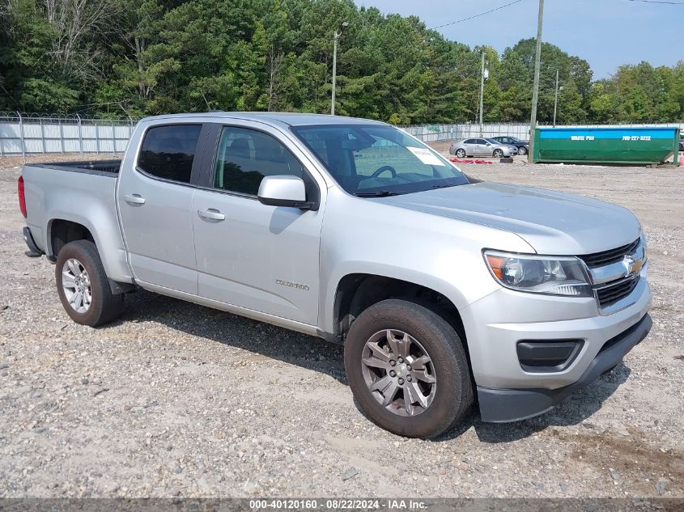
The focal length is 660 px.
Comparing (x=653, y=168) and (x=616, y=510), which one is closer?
(x=616, y=510)

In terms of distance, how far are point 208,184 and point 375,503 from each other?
103 inches

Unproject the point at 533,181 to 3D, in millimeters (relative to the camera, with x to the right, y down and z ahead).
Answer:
(6528, -2534, 22484)

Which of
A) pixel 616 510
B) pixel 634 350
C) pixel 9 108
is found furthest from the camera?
pixel 9 108

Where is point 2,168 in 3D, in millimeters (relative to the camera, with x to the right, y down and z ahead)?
(-13739, -3541, 26766)

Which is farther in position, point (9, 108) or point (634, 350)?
point (9, 108)

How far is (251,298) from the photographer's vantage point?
4574mm

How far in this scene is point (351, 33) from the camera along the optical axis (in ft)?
214

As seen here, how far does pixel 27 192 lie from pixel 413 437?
4552 millimetres

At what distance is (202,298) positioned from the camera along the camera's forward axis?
4.92 m

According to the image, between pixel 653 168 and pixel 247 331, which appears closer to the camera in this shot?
pixel 247 331

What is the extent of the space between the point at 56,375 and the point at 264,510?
7.80 ft

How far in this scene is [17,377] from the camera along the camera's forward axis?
4801 millimetres

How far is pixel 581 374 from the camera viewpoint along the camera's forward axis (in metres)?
3.54

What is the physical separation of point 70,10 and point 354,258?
50.4 metres

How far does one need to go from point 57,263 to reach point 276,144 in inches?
110

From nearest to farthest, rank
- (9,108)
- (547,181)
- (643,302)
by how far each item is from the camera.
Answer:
(643,302) → (547,181) → (9,108)

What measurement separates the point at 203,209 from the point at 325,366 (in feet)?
4.97

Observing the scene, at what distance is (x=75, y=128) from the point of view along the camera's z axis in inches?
1460

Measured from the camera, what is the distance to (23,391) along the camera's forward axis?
14.9 ft

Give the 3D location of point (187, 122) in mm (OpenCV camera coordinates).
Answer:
(-1220, -1054, 5215)

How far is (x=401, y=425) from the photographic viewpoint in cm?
388

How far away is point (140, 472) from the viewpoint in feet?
11.6
